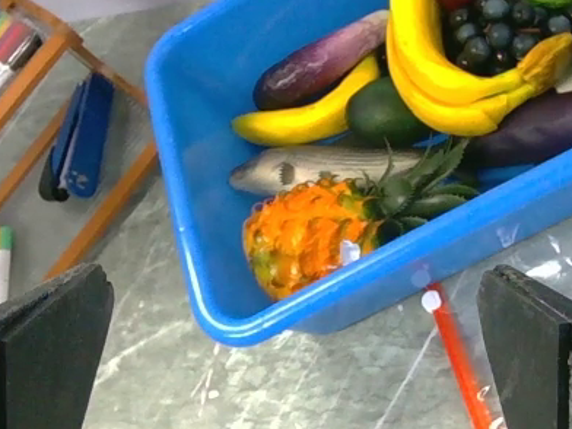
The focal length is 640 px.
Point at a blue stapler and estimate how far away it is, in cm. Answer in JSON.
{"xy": [75, 158], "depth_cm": 67.6}
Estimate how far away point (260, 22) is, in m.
0.57
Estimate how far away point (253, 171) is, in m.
0.55
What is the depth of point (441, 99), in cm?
45.7
